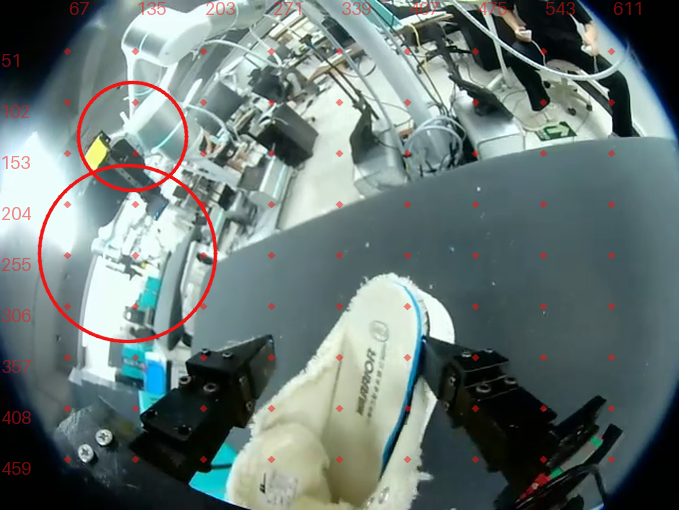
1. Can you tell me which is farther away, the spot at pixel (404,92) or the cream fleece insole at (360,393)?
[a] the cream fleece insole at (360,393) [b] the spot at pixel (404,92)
[b] the spot at pixel (404,92)
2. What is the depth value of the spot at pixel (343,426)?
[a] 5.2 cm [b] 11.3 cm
[b] 11.3 cm
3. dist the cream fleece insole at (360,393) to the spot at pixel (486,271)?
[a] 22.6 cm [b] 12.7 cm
[b] 12.7 cm
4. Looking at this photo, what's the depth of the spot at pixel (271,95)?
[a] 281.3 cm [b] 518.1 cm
[a] 281.3 cm
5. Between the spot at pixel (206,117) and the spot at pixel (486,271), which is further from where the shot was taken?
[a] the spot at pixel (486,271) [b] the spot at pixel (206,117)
[b] the spot at pixel (206,117)
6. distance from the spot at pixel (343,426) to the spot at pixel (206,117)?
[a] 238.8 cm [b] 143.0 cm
[a] 238.8 cm
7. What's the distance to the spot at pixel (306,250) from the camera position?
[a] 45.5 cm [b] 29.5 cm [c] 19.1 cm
[b] 29.5 cm
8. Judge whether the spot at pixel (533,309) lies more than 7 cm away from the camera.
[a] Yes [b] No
[a] Yes
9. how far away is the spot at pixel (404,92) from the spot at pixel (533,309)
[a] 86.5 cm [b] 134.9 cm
[a] 86.5 cm
